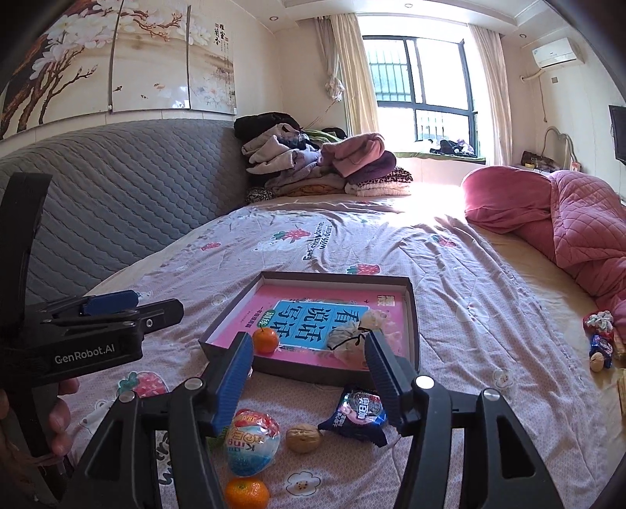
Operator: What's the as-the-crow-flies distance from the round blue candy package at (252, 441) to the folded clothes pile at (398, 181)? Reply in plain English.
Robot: The round blue candy package at (252, 441) and the folded clothes pile at (398, 181) sit about 133.6 cm from each other.
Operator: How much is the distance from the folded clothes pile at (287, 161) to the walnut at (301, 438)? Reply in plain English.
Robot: The segment joining the folded clothes pile at (287, 161) and the walnut at (301, 438) has a length of 133.5 cm.
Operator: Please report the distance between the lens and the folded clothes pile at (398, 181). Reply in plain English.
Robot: The distance from the camera to the folded clothes pile at (398, 181) is 120.0 cm.
